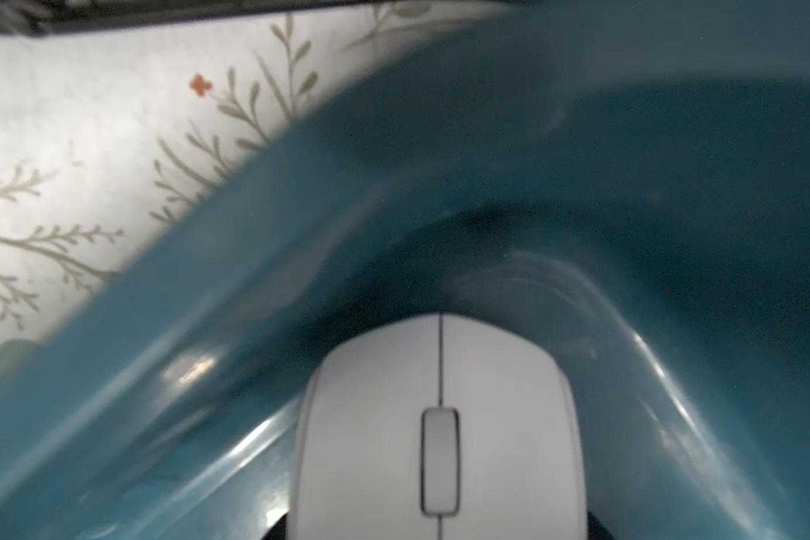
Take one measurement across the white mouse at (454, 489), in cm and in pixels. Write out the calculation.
Actual size ≈ 5.4 cm
Opposite edges: (293, 489), (584, 489)
Size in pixels = 584 − 293 = 291 px
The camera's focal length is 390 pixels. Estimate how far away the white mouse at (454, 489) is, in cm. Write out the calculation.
Depth = focal length × actual size / size in pixels = 390 × 5.4 / 291 = 7.2 cm
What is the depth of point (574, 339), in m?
0.093
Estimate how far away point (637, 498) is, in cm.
10.0
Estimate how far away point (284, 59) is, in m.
0.081
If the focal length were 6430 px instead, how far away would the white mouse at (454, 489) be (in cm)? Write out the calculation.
Depth = focal length × actual size / size in pixels = 6430 × 5.4 / 291 = 119.3 cm
